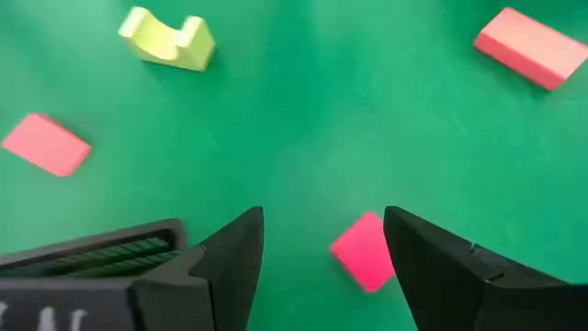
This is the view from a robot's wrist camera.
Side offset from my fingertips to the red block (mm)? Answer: 22 millimeters to the right.
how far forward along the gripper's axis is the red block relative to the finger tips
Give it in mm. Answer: Around 22 millimeters.
